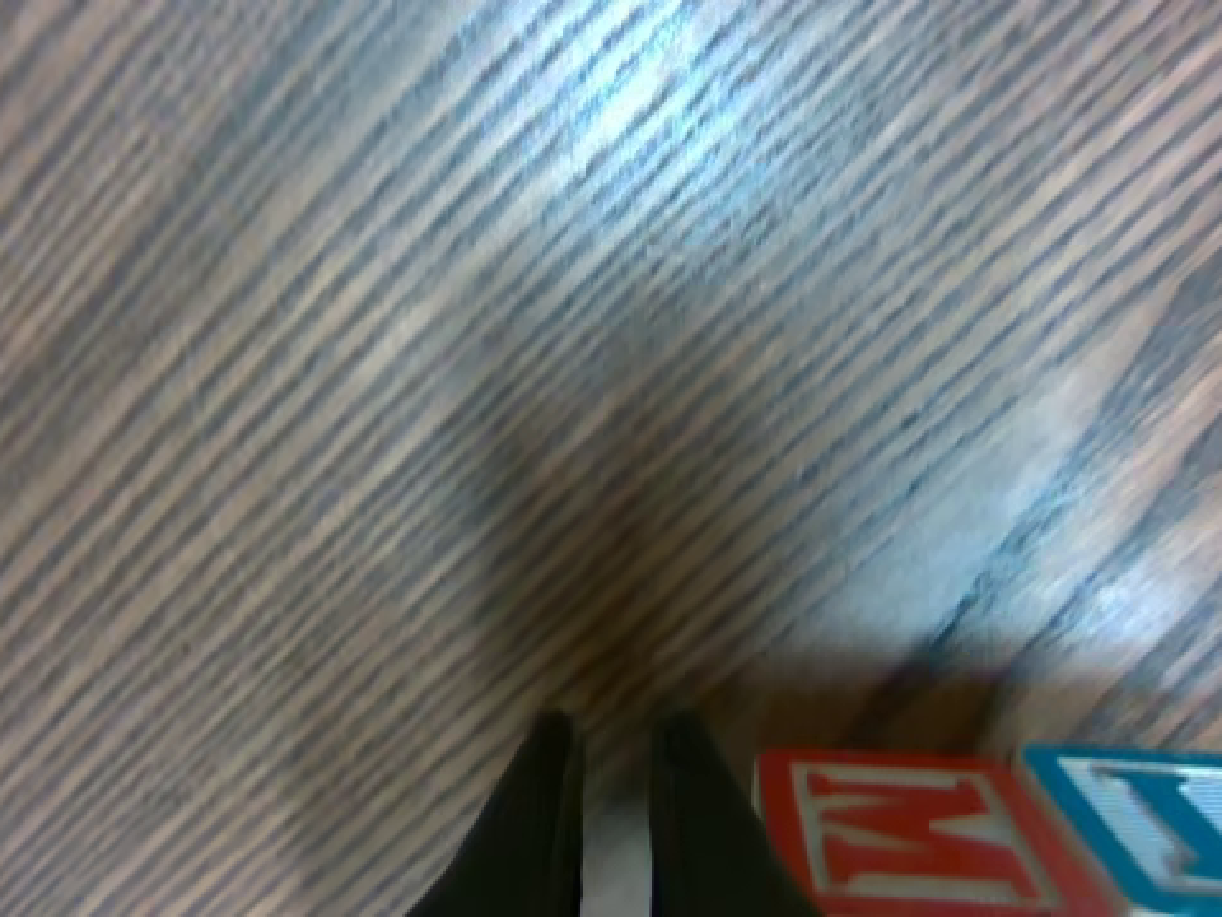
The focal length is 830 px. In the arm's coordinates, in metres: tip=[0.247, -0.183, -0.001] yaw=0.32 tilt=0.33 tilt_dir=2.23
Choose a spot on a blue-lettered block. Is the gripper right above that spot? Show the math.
Blue-lettered block: at (1210, 836)
Going straight down, the gripper lands at: (606, 721)
Offset right in the image ~ 0.063 m
Offset up in the image ~ -0.001 m
Image right, in the arm's axes = (cos(yaw), sin(yaw)) = (cos(0.32), sin(0.32)) = (0.949, 0.315)
Image up, in the arm's axes = (-sin(yaw), cos(yaw)) = (-0.315, 0.949)
Move = offset right * image right + offset up * image up = 0.063 * (0.949, 0.315) + (-0.001) * (-0.315, 0.949) = (0.060, 0.019) m
Target = tip + move = (0.247, -0.183) + (0.060, 0.019) = (0.307, -0.164) m
Length of the move = sqrt(0.060**2 + 0.019**2) = 0.063 m
Lined up (within 0.02 m)? 0.063 >= 0.02, so no
